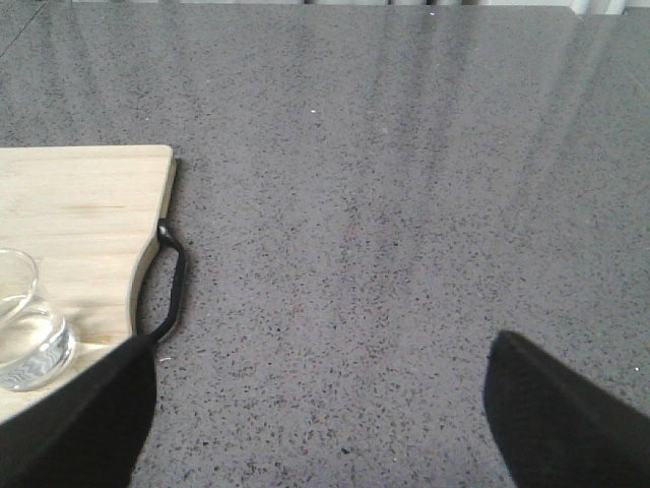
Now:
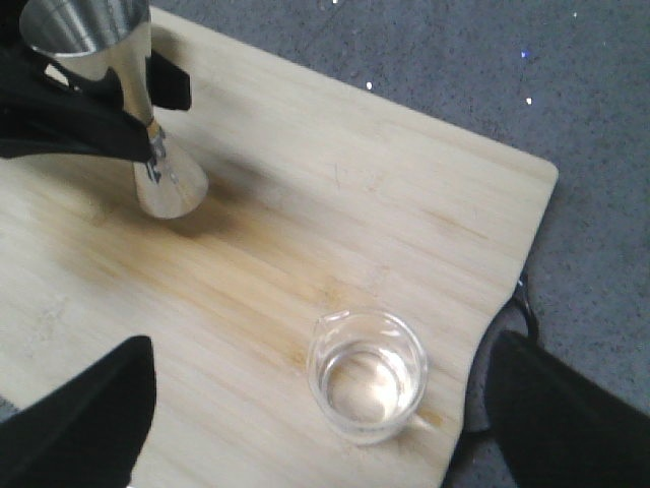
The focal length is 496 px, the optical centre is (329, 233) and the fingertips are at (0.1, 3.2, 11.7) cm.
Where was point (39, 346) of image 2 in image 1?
out of view
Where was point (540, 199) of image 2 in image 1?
[162, 168]
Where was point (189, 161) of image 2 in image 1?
out of view
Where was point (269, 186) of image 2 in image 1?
out of view
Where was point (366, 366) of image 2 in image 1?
[24, 325]
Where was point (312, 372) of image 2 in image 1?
out of view
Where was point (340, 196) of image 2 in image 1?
out of view
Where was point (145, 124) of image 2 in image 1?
out of view
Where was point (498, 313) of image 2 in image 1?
[146, 250]
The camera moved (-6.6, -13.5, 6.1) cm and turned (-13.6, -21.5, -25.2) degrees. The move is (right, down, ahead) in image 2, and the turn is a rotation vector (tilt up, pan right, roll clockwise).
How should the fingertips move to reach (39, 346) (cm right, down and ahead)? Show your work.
Same point in image 1: out of view, so can't triangulate
Estimated depth ≈ 26.5 cm
Right of the camera ≈ -15.3 cm
Down from the camera ≈ 5.9 cm
From the fingertips = (right, down, depth) − fingertips = (-15.3, 5.9, 26.5) − (0.1, 3.2, 11.7) = (-15.4, 2.7, 14.8) cm
Would closing now pinch that exact spot? no
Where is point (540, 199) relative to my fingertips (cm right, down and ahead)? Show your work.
Same point in image 1: (162, 168)
Lens distortion: small
With the camera's turn undone = (162, 168) rotated by (13.6, 21.5, 25.2) degrees = (415, 22)
Shift in y = 22 − 199 = -177 px
Pixels from centre = 22 − 233 = -211 px
Depth = (focal length × move down − pixels from centre × move ahead) ÷ shift = (496 × (-13.5) − (-211) × 6.1) ÷ (-177) = (-6696 − (-1287.1)) ÷ (-177) = -5408.9 ÷ (-177) = 30.6 cm
Right of the camera = (x − centre x) × depth ÷ focal length = (540 − 329) × 30.6 ÷ 496 = 13.0 cm
Down from the camera = (y − centre y) × depth ÷ focal length = (199 − 233) × 30.6 ÷ 496 = -2.1 cm
From the fingertips = (right, down, depth) − fingertips = (13.0, -2.1, 30.6) − (0.1, 3.2, 11.7) = (12.9, -5.3, 18.9) cm
Would closing now pinch that exact spot? no
